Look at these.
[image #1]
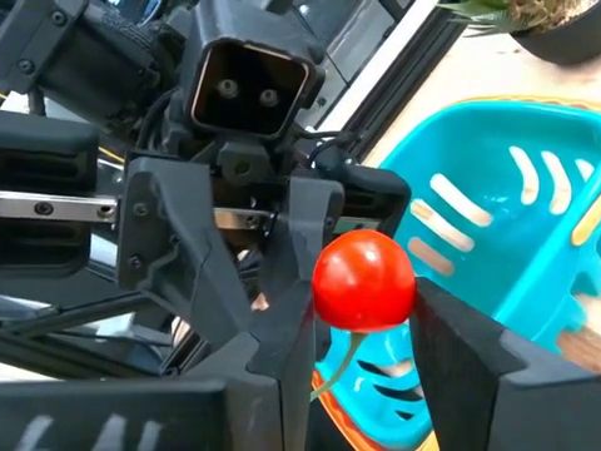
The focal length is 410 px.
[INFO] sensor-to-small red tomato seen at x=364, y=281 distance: 3.6 in
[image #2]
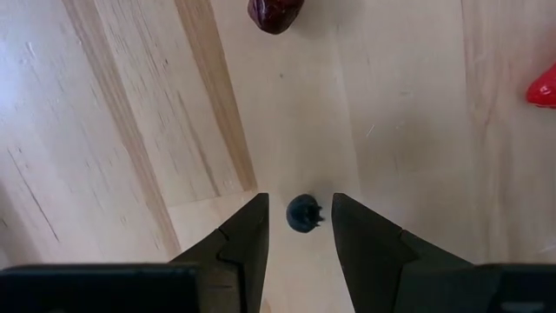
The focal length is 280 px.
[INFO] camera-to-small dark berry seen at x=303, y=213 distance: 4.6 in
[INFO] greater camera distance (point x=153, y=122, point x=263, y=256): point x=153, y=122
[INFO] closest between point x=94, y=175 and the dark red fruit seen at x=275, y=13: the dark red fruit seen at x=275, y=13
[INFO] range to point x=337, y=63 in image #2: 4.3 in
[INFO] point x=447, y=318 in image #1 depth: 3.1 in
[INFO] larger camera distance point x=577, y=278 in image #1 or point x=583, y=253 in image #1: point x=577, y=278 in image #1
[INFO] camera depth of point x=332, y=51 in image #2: 4.3 in
